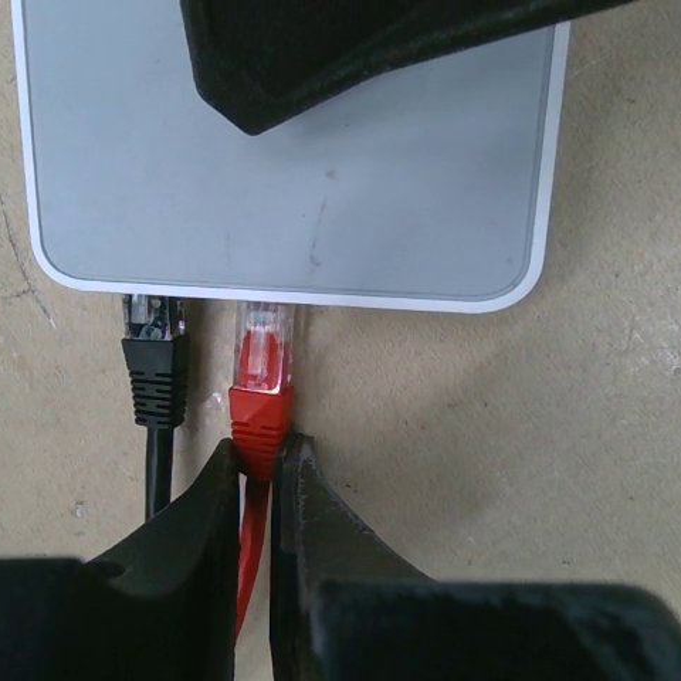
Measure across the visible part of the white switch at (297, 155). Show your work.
Actual span ≈ 10.1 cm
Edges: (22, 139), (553, 170)
Apparent span = √((553 − 22)² + (170 − 139)²) = 532 px
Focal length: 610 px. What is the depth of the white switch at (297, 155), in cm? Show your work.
Depth = focal length × actual span / apparent span = 610 × 10.1 / 532 = 11.6 cm
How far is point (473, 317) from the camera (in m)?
0.14
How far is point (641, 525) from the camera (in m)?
0.14
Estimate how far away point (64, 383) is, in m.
0.16
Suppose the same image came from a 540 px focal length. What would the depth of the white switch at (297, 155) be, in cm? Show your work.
Depth = focal length × actual span / apparent span = 540 × 10.1 / 532 = 10.3 cm
